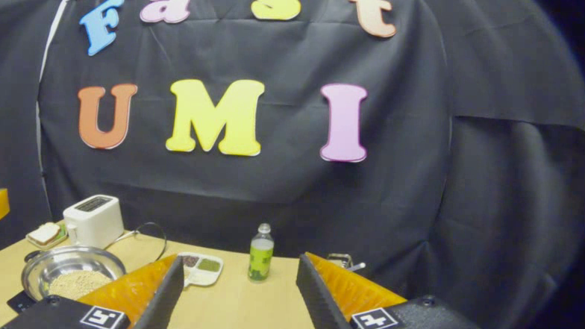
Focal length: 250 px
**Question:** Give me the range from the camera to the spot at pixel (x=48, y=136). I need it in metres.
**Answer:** roughly 0.682 m

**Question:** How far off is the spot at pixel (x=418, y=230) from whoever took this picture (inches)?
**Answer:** roughly 35.3 in

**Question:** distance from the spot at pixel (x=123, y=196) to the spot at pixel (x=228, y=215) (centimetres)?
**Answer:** roughly 45.3 cm

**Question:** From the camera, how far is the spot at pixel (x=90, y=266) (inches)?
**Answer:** roughly 15.9 in

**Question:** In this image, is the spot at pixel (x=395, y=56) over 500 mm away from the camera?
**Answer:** yes

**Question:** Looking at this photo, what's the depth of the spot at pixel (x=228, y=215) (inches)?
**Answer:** roughly 33.1 in

